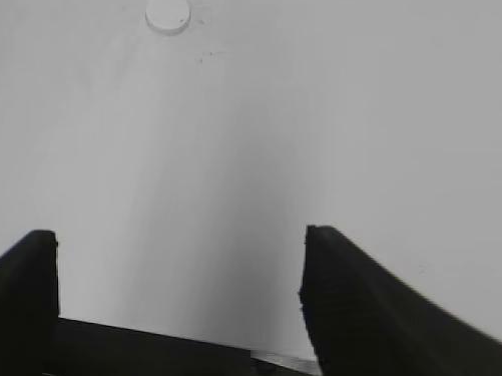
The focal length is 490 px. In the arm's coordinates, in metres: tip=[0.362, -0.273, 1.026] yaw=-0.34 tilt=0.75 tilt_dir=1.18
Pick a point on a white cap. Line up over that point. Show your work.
White cap: pixel (167, 9)
Spot straight below the gripper: (161, 303)
Offset right in the picture ≈ 0.004 m
Offset up in the picture ≈ 0.241 m
Picture right, in the arm's axes = (cos(yaw), sin(yaw)) = (cos(-0.34), sin(-0.34)) = (0.943, -0.333)
Picture up, in the arm's axes = (-sin(yaw), cos(yaw)) = (0.333, 0.943)
Move = offset right × picture right + offset up × picture up = 0.004 × (0.943, -0.333) + 0.241 × (0.333, 0.943) = (0.084, 0.226) m
New position = tip + move = (0.362, -0.273) + (0.084, 0.226) = (0.446, -0.047) m
Distance to move = √(0.084² + 0.226²) = 0.241 m
Lined up before moving (within 0.02 m)? 0.241 ≥ 0.02, so no
